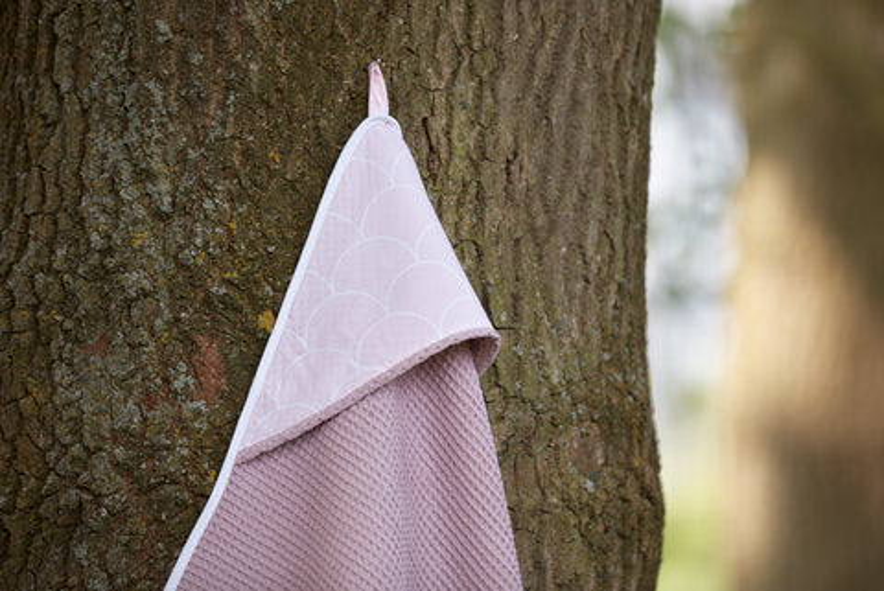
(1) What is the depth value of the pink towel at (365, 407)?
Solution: 850 mm.
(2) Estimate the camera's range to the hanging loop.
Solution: 894 mm.
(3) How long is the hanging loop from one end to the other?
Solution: 43 mm.
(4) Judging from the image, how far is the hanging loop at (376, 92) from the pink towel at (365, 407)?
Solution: 248 mm.
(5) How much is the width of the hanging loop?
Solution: 13 mm.
